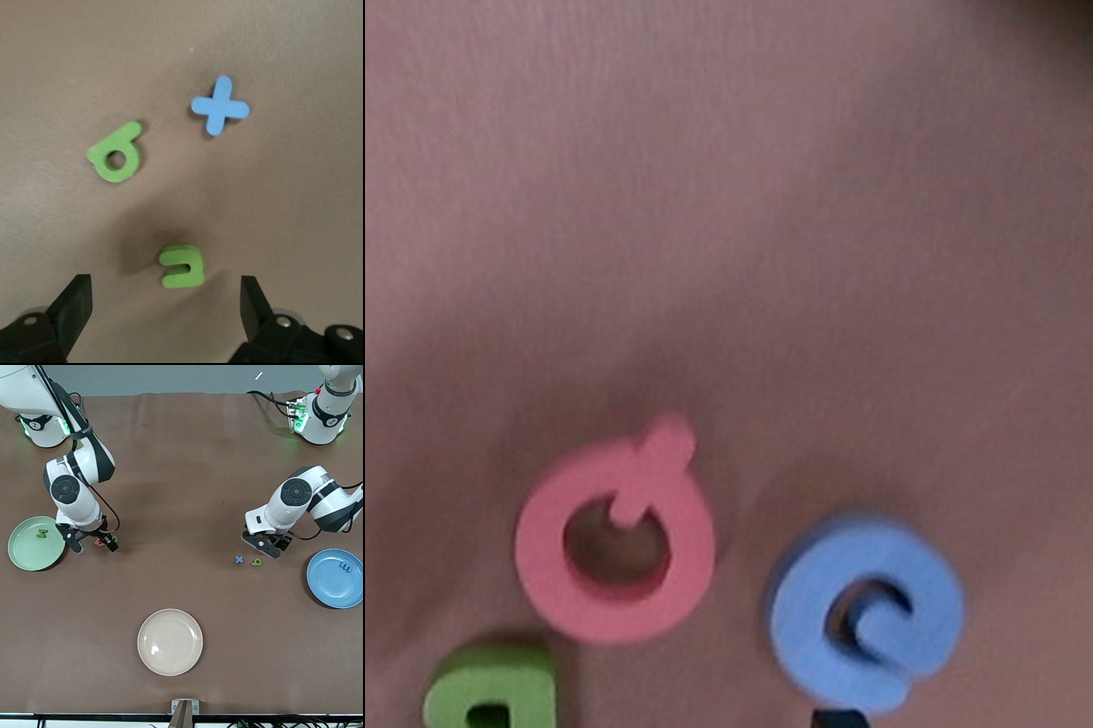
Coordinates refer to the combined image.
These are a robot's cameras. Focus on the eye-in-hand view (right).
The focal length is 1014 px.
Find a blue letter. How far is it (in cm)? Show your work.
Pixel: (867, 614)
Endpoints: (792, 680), (933, 549)
Span in pixels = sqrt((933 - 792)^2 + (680 - 549)^2) = 192 px
Actual span: about 3.2 cm
Distance from the camera = focal length * actual span / span in pixels = 1014 * 3.2 / 192 = 16.9 cm
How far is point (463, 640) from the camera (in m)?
0.176
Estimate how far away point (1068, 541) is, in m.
0.173
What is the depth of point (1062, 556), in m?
0.173
